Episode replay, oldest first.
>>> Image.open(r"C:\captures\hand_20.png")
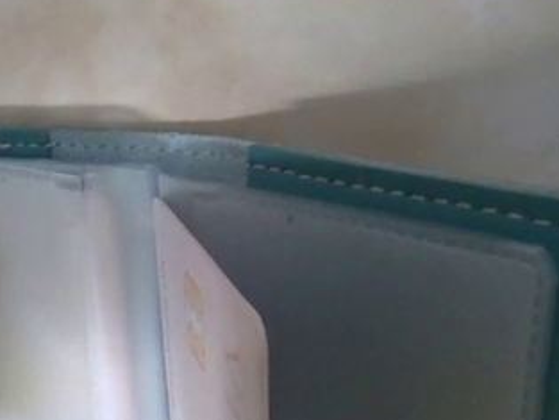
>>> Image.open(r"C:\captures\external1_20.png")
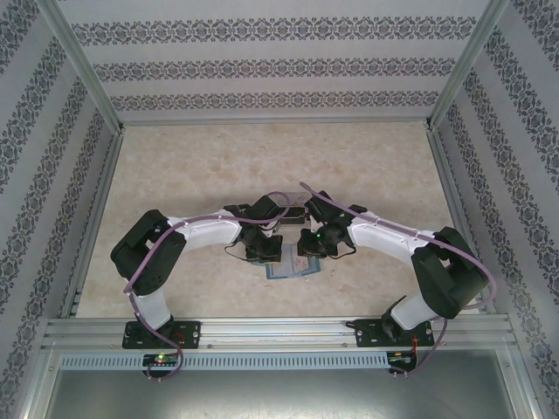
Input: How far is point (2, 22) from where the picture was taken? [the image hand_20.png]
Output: Around 0.123 m
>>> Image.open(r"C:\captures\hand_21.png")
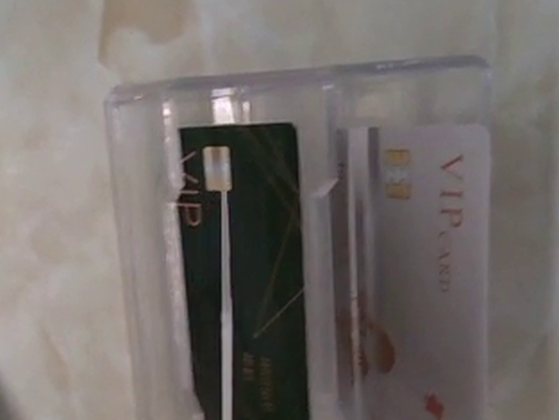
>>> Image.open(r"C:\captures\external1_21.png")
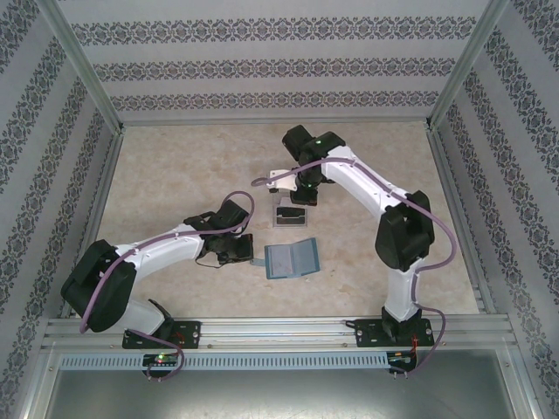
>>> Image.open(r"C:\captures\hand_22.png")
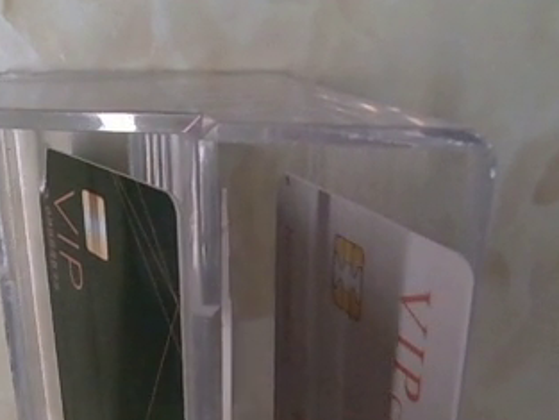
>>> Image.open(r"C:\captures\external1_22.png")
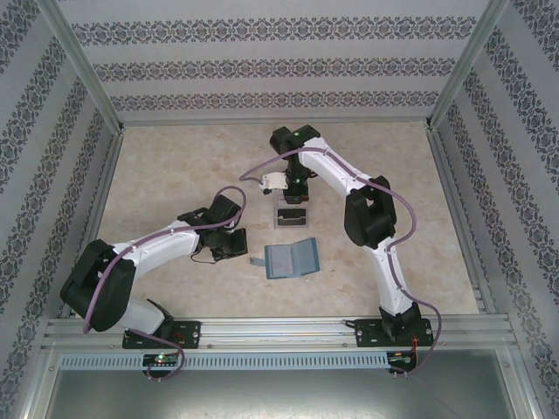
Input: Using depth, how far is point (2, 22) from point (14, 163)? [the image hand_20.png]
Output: Around 0.024 m
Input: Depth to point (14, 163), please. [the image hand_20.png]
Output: Around 0.122 m
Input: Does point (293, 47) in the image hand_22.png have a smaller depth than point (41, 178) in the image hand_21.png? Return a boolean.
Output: True
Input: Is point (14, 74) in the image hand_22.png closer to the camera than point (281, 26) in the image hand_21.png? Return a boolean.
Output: True
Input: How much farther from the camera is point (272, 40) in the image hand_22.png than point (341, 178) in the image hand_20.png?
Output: 0.032 m
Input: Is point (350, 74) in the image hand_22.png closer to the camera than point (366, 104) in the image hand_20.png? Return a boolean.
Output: False
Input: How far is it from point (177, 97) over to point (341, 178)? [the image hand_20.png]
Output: Around 0.030 m
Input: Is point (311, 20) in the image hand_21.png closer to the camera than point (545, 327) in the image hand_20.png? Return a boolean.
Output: False
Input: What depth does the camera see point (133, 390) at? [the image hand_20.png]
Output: Around 0.125 m
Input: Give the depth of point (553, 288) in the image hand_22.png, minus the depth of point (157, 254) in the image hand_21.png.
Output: -0.057 m
